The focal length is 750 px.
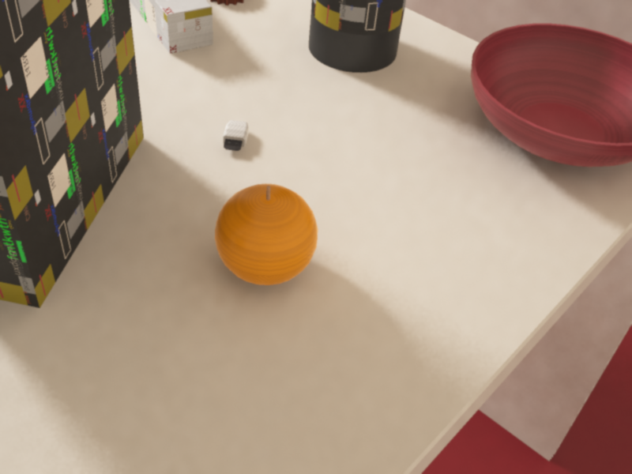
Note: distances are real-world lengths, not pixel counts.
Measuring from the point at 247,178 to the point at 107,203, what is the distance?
10.8 cm

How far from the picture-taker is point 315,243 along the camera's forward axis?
0.49m

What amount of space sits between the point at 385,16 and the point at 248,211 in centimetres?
29.2

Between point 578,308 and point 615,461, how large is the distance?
0.38 metres

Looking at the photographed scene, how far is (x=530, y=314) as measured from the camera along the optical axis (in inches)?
20.12

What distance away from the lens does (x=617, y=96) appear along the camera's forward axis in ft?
2.25

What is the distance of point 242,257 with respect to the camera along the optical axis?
0.47 meters

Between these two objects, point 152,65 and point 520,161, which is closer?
point 520,161

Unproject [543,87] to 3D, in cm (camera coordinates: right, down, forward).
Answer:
(21.3, -14.0, 70.1)

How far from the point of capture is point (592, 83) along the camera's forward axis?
2.288 ft

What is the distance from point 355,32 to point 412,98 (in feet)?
0.26

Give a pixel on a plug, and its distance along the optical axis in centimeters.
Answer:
(235, 135), 61.0 centimeters

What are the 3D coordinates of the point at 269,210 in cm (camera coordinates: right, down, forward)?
(-2.9, -1.7, 47.3)

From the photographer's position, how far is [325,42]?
70.0 centimetres

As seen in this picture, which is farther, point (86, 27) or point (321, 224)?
point (321, 224)

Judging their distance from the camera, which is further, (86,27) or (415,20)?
(415,20)

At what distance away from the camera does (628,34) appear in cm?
80.6

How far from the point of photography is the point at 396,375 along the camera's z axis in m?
0.47
